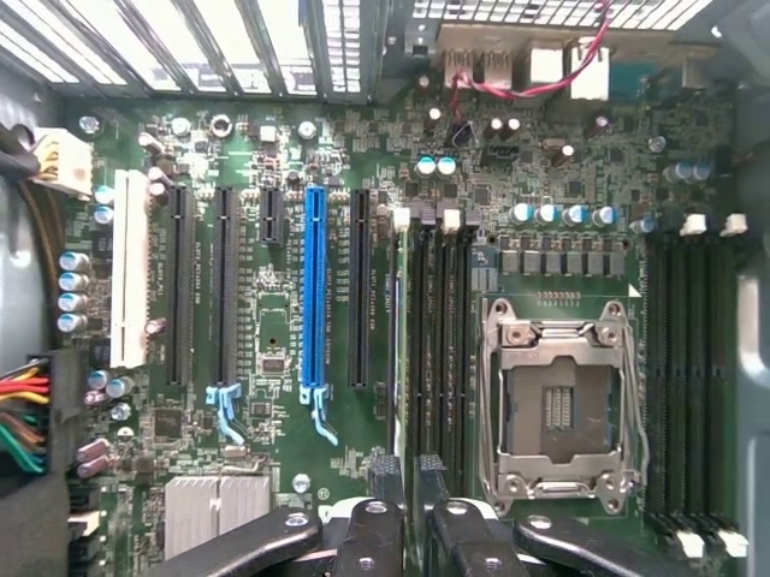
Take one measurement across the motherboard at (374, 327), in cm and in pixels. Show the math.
True size ≈ 31.8 cm
Opposite edges: (68, 339), (730, 314)
Apparent size = √((730 − 68)² + (339 − 314)²) = 662 px
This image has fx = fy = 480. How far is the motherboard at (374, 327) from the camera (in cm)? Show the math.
Distance from the camera = focal length × true size ÷ apparent size = 480 × 31.8 ÷ 662 = 23.1 cm
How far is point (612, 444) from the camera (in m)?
0.227
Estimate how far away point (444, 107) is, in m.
0.227
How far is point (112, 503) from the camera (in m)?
0.216
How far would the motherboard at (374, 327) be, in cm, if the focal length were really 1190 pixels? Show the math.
Distance from the camera = focal length × true size ÷ apparent size = 1190 × 31.8 ÷ 662 = 57.2 cm
